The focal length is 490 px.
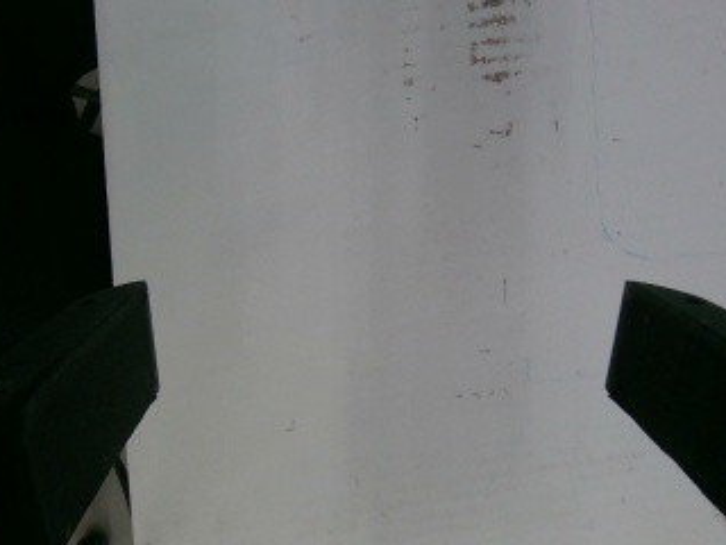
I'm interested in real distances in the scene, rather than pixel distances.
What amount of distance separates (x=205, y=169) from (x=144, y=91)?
58mm

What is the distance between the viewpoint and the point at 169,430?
298 mm

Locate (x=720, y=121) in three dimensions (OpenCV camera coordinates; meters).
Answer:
(0.226, -0.096, 0.322)

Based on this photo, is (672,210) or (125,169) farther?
(672,210)

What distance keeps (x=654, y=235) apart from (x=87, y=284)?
0.434 metres

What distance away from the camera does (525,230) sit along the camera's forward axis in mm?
313

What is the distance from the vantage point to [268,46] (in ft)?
0.959

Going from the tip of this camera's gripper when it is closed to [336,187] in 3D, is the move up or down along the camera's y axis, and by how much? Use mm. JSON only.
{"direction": "up", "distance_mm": 58}

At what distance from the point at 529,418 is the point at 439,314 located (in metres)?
0.090

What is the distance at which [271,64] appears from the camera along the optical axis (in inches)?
11.53

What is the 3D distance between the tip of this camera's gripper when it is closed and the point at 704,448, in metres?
0.064

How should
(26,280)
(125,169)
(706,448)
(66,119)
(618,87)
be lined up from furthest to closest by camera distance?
1. (66,119)
2. (26,280)
3. (618,87)
4. (125,169)
5. (706,448)

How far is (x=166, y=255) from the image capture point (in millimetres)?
293

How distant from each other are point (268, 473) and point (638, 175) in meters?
0.298

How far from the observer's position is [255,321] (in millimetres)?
300

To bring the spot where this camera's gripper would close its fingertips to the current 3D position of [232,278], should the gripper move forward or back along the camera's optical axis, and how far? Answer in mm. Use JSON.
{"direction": "forward", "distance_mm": 184}

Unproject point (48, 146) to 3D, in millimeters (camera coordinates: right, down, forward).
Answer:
(-287, -115, 433)

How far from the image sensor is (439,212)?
1.008 feet

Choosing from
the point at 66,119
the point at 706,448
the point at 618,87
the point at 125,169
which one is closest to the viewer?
the point at 706,448

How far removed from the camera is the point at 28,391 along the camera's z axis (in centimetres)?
5.9

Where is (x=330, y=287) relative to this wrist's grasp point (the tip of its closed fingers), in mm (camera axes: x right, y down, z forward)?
(-23, 3, 190)

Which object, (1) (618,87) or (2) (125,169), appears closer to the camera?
(2) (125,169)

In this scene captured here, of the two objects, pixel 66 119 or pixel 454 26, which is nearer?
pixel 454 26

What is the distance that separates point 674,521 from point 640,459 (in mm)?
48

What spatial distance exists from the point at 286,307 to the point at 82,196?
0.264 meters

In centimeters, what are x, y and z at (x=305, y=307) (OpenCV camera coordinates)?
(-3.6, 2.2, 30.2)

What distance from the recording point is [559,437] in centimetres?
32.2
